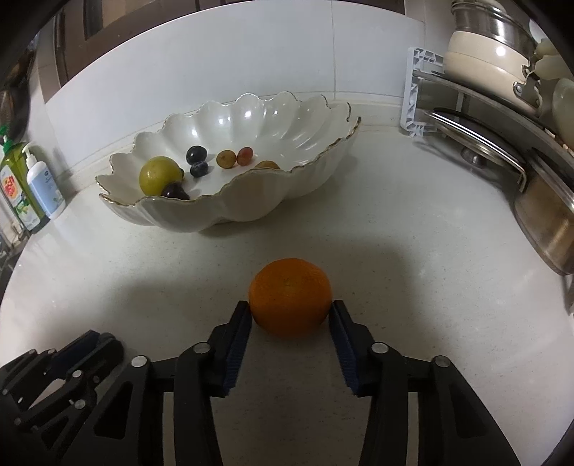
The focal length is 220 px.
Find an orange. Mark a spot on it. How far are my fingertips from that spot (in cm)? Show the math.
Where the fingertips would meet: at (292, 306), depth ≈ 12.9 cm
Orange: at (290, 293), depth ≈ 10.5 cm
Ahead = object depth − fingertip depth = 10.5 − 12.9 = -2.4 cm
Right of the fingertips ≈ -0.1 cm
Down from the fingertips ≈ -1.3 cm
Distance = √(ahead² + right² + down²) = √((-2.4)² + (-0.1)² + (-1.3)²) = 2.7 cm
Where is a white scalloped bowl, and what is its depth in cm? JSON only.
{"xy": [307, 136], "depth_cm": 24.5}
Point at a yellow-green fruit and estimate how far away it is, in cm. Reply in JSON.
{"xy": [160, 170], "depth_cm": 18.2}
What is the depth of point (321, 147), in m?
0.21
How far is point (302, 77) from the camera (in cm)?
28.7
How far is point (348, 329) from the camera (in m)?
0.09
